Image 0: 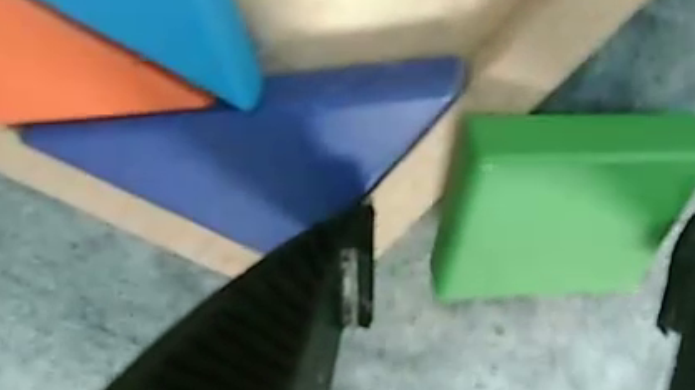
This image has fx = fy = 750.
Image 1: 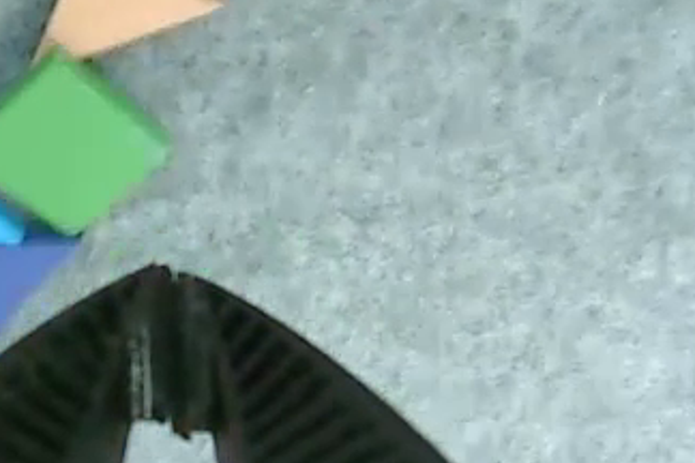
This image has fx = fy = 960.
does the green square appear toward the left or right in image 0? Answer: right
